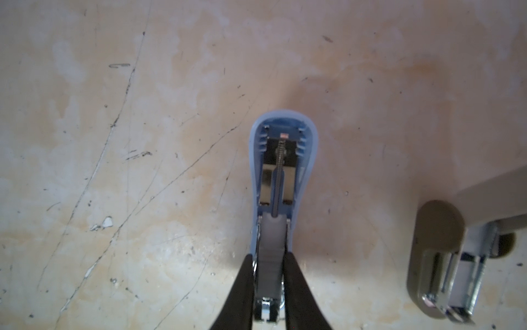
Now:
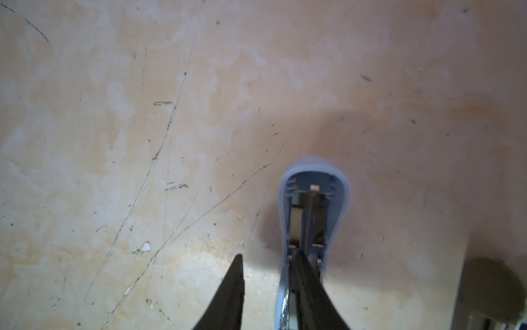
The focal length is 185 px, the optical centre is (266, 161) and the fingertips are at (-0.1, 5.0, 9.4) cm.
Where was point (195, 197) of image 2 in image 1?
[160, 164]
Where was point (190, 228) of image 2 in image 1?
[157, 198]
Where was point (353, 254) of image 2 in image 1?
[321, 210]
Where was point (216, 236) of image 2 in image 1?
[185, 204]
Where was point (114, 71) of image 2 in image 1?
[60, 30]
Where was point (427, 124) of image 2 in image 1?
[383, 83]
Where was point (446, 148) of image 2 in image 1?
[400, 104]
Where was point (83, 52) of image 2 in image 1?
[21, 7]
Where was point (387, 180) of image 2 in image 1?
[349, 137]
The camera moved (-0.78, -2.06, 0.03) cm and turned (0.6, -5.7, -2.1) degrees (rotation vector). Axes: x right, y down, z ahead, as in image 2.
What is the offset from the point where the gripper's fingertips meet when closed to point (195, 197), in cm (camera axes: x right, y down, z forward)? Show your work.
In image 1: (160, 164)
Lens distortion: small, but non-square pixels can throw off triangulation
Depth ≈ 11.9 cm
Right of the camera = (x − centre x) × depth / focal length = (195 − 266) × 11.9 / 185 = -4.6 cm
Down from the camera = (y − centre y) × depth / focal length = (197 − 161) × 11.9 / 185 = 2.3 cm
From the fingertips = (right, down, depth) − fingertips = (-4.6, 2.3, 11.9) − (-0.1, 5.0, 9.4) = (-4.5, -2.7, 2.5) cm
Between the fingers? no
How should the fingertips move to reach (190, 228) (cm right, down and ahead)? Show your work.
In image 1: (157, 198)
Lens distortion: small
Without the rotation = (157, 198) rotated by (-0.6, 5.7, 2.1) degrees = (179, 195)
Shift in y = 195 − 228 = -33 px
Pixels from centre = 195 − 161 = 34 px
Depth = (focal length × move down − pixels from centre × move ahead) / shift = (185 × (-2.06) − 34 × 0.03) / (-33) = (-381.1 − 1.02) / (-33) = -382.12 / (-33) = 11.6 cm
Right of the camera ≈ -4.8 cm
Down from the camera ≈ 4.0 cm
From the fingertips = (right, down, depth) − fingertips = (-4.8, 4.0, 11.6) − (-0.1, 5.0, 9.4) = (-4.7, -1.0, 2.2) cm
Between the fingers? no
